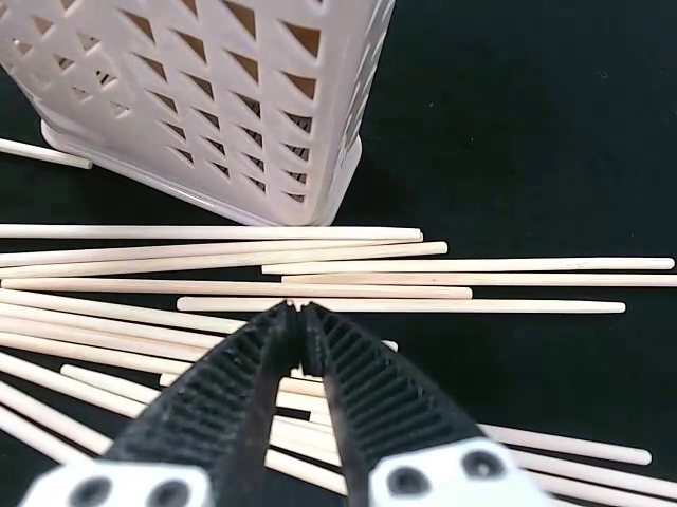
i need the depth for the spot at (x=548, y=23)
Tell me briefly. From where the picture was taken, the spot at (x=548, y=23) is about 27.9 centimeters away.
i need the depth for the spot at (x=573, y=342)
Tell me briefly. From where the picture was taken, the spot at (x=573, y=342) is about 20.5 centimeters away.
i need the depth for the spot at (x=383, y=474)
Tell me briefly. From where the picture was taken, the spot at (x=383, y=474) is about 7.5 centimeters away.
